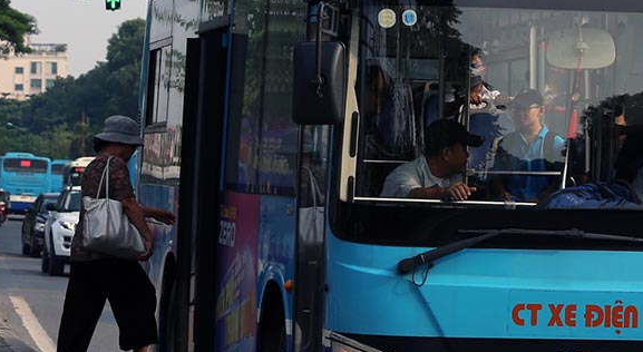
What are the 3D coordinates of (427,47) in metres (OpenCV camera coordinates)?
(0.45, -0.55, 8.29)

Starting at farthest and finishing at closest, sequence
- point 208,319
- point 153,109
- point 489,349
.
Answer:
point 153,109 → point 208,319 → point 489,349

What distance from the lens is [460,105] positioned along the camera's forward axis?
8.24 metres

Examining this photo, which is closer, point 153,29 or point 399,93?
point 399,93

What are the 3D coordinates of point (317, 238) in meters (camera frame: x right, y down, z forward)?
(-0.02, 0.28, 8.75)

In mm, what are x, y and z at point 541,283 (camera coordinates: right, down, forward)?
(919, 450, 8201)

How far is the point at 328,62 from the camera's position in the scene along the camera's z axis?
8.15 metres

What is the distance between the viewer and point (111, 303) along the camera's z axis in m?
13.9

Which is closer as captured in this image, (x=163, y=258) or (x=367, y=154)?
(x=367, y=154)

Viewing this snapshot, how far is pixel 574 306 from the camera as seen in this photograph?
323 inches

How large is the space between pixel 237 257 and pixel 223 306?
0.55 metres

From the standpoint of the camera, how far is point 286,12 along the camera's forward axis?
1000 centimetres

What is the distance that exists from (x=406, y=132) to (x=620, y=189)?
942mm

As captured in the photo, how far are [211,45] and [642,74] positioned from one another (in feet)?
14.3

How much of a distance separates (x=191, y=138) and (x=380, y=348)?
431 cm

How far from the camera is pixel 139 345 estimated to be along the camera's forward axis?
44.9 ft

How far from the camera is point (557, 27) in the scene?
8.34m

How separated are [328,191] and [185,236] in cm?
395

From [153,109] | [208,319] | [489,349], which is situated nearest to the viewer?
[489,349]

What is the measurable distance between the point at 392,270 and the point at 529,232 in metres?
0.60

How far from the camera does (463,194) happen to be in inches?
322

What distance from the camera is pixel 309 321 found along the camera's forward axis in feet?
29.1
